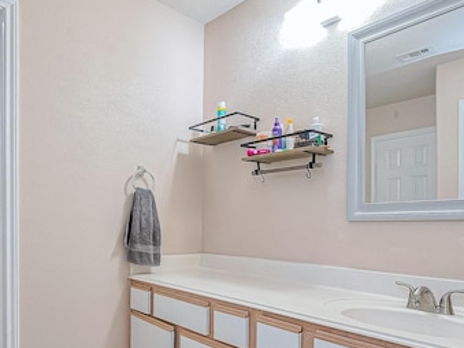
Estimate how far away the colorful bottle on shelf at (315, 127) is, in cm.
182.2
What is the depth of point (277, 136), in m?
1.984
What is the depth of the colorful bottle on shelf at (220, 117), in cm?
227.3
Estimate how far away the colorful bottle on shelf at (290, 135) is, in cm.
194.3
